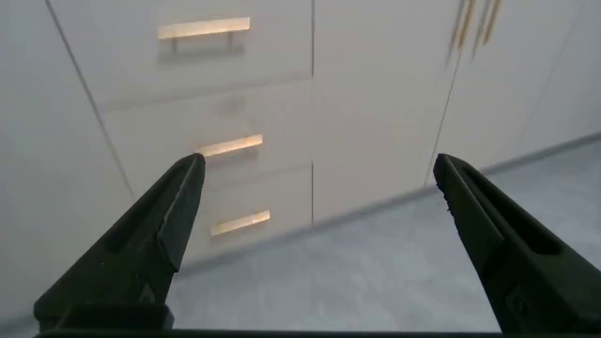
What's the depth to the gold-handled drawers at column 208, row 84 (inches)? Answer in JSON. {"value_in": 21}
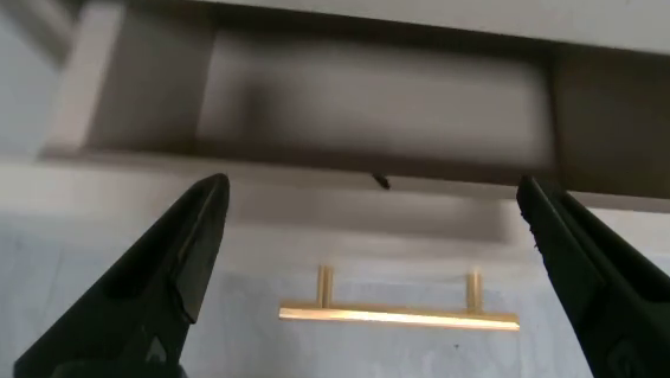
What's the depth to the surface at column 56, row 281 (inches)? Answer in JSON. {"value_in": 24}
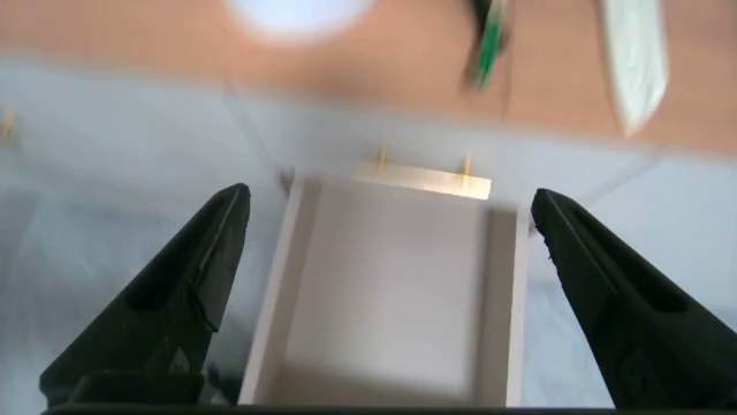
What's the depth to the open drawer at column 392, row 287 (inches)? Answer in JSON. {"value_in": 25}
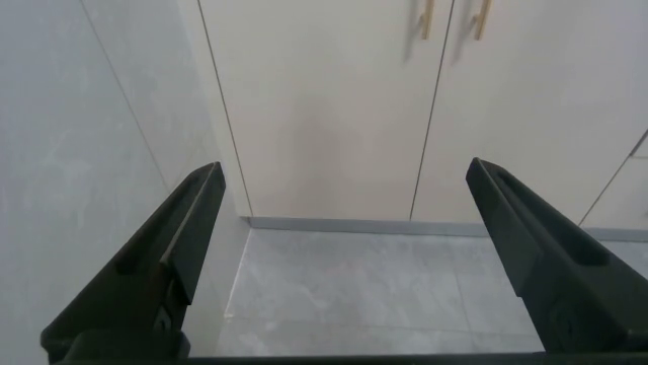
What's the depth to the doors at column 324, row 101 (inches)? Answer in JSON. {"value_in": 24}
